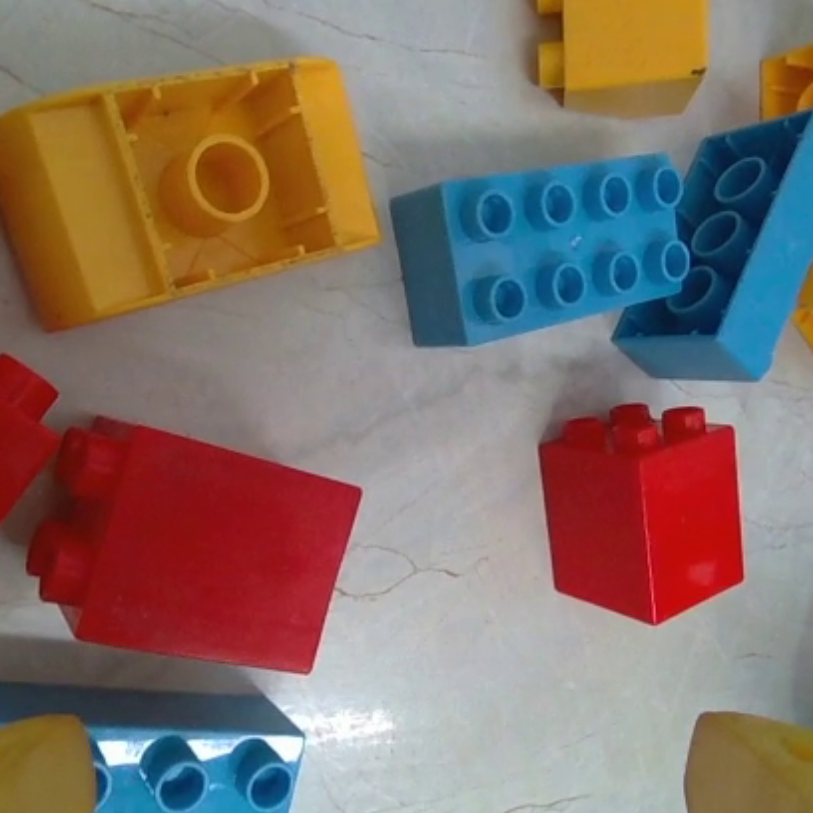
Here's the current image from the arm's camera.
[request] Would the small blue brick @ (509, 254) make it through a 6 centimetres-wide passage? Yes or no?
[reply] yes
